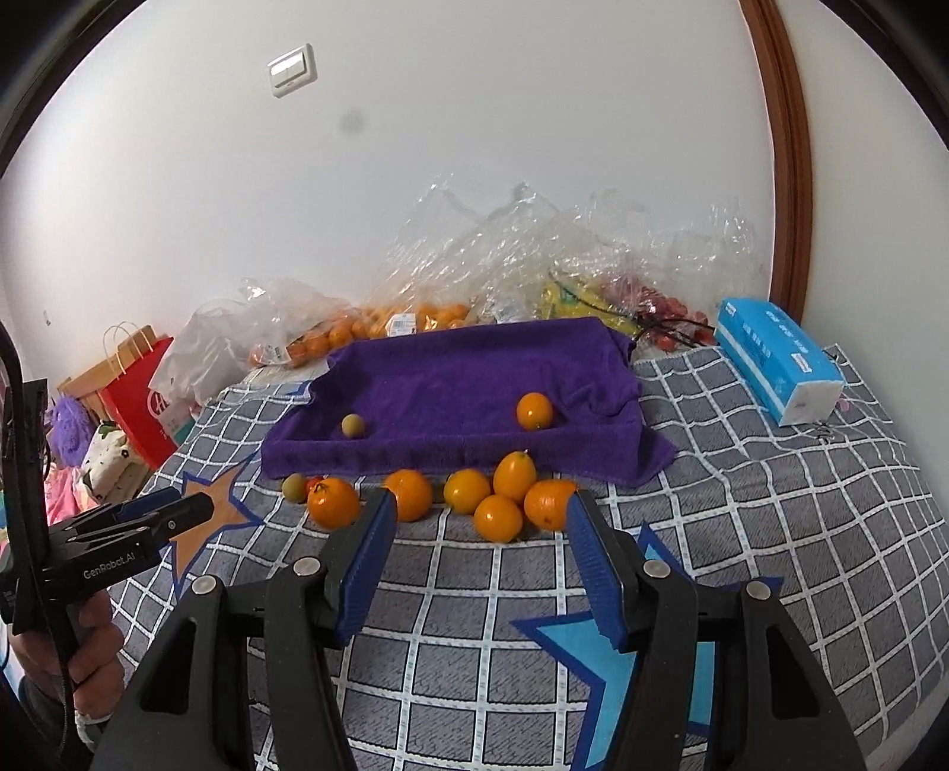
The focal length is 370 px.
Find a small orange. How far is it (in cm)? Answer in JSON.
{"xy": [499, 520], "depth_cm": 23.4}
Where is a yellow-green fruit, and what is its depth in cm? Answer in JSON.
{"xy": [295, 486], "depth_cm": 29.4}
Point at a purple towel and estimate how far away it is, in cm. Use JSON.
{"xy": [436, 397], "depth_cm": 39.6}
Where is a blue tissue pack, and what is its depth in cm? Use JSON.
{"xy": [792, 376], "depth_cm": 23.6}
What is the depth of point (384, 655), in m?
0.177
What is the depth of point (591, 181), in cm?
45.2
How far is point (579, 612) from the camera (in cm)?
18.8
